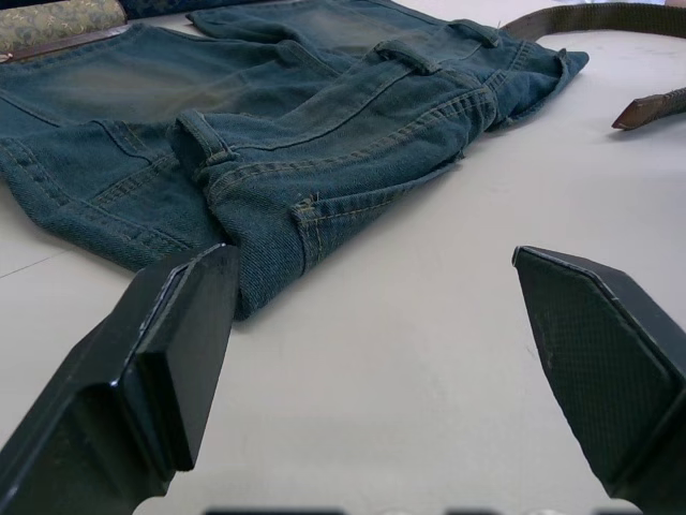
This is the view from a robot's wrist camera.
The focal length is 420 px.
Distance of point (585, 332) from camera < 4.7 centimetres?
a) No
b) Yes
a) No
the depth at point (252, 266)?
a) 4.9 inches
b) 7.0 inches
b) 7.0 inches
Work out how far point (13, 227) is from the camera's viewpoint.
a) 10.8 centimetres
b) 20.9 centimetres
b) 20.9 centimetres
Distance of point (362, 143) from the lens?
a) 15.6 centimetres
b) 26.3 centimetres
b) 26.3 centimetres
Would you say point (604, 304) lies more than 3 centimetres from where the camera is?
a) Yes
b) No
a) Yes
